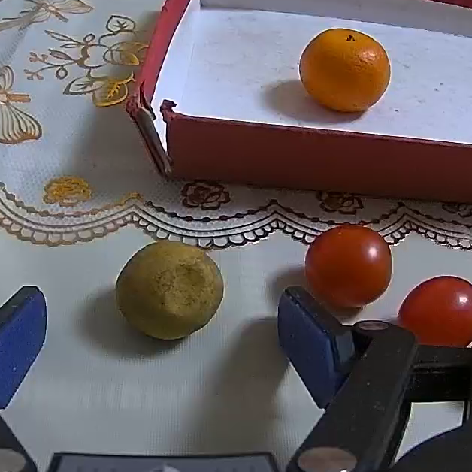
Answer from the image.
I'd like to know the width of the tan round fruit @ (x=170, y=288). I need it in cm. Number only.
2.9
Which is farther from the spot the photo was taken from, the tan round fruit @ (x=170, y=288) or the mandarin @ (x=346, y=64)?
mandarin
